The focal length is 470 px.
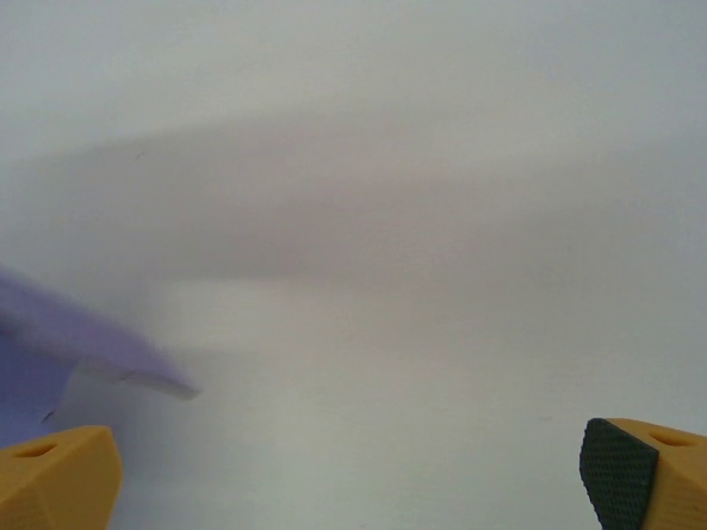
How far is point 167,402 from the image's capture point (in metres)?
0.24

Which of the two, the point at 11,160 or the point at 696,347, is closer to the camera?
the point at 696,347

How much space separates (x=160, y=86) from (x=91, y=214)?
0.337ft

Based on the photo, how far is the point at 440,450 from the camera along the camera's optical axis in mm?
196

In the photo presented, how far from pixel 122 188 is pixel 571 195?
27.0 cm

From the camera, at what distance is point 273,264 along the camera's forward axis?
9.92 inches

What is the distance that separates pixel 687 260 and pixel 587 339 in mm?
54

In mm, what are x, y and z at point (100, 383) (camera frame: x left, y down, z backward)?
(141, 66, -258)

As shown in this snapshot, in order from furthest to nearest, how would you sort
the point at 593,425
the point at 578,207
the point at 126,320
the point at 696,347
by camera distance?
the point at 126,320
the point at 578,207
the point at 696,347
the point at 593,425

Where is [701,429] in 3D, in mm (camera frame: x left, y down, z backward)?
(-131, 62, -172)

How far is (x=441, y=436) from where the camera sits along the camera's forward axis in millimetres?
197

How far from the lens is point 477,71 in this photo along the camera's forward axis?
257 mm

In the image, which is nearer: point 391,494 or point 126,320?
point 391,494

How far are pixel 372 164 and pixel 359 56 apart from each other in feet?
0.26

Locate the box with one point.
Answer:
(56,332)

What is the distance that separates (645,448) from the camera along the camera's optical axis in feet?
0.25

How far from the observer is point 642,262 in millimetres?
198

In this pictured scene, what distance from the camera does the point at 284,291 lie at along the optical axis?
0.801ft
